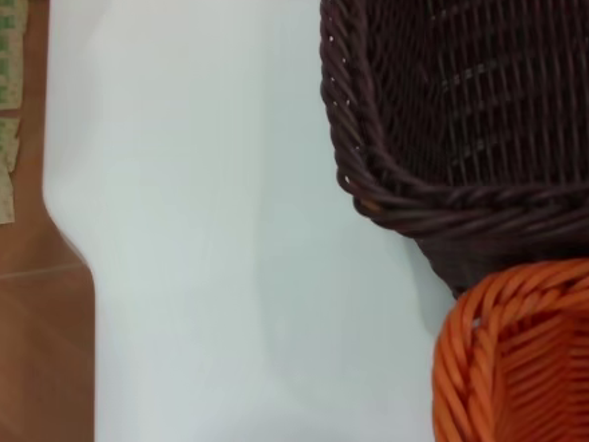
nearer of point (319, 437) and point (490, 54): point (319, 437)
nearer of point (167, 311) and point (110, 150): point (167, 311)
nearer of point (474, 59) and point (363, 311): point (363, 311)
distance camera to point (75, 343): 1212 millimetres
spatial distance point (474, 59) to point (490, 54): 8 millimetres
